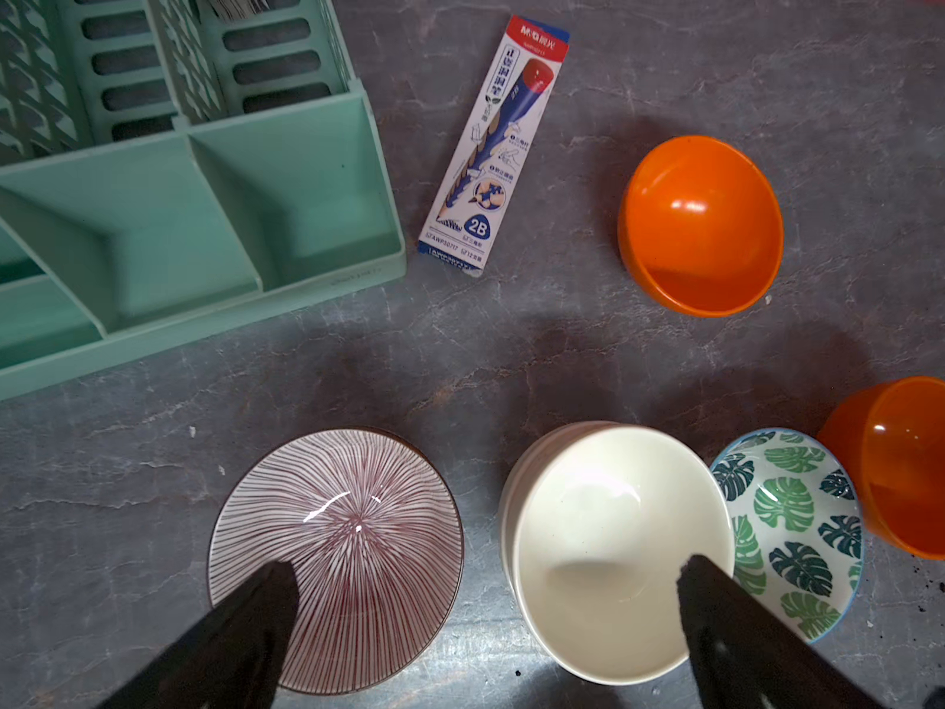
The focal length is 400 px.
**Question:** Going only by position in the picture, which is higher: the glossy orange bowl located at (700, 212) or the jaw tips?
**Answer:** The glossy orange bowl located at (700, 212) is higher in the picture.

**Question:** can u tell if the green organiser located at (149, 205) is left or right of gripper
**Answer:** To center on the green organiser located at (149, 205), the arm must translate left.

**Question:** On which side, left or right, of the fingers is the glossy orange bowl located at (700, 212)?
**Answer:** To bring the tool in line with the glossy orange bowl located at (700, 212), nudge it right.

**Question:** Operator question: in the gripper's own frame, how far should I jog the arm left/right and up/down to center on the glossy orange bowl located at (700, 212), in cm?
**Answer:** To center the glossy orange bowl located at (700, 212) on the tool axis, the gripper moves 15.8 cm to the right and 4.1 cm up.

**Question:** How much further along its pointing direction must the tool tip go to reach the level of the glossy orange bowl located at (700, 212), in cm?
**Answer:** The along-axis distance from the fingertips to the glossy orange bowl located at (700, 212) works out to 24.1 cm.

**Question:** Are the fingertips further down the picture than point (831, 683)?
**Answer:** No.

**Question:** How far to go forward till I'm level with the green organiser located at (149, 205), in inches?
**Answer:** The approach depth from the fingertips to the green organiser located at (149, 205) is about 6.3 in.

